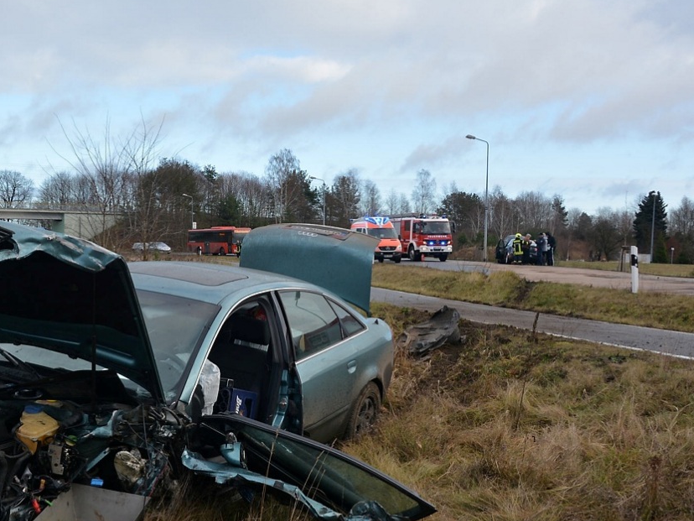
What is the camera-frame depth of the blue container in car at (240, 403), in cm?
473.4
